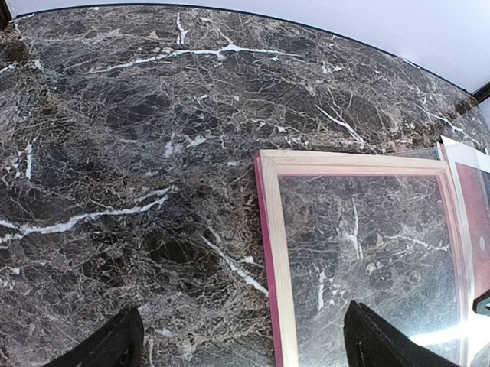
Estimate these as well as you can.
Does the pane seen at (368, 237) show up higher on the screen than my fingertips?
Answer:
Yes.
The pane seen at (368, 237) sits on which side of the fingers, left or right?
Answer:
Right.
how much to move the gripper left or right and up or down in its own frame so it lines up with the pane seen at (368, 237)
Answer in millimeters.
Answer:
145mm to the right / 78mm down.
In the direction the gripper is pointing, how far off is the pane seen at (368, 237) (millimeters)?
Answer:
161mm.
